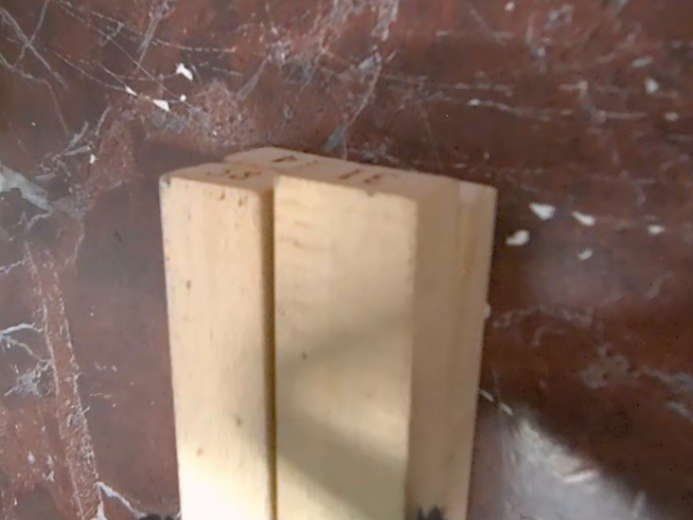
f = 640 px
The z-distance from the camera to the spot at column 341, row 101 is 4.8 in.
The spot at column 299, row 34 sits 4.8 in from the camera.
As the crow flies, the spot at column 138, row 371 to the spot at column 299, row 34 is 4.1 in.
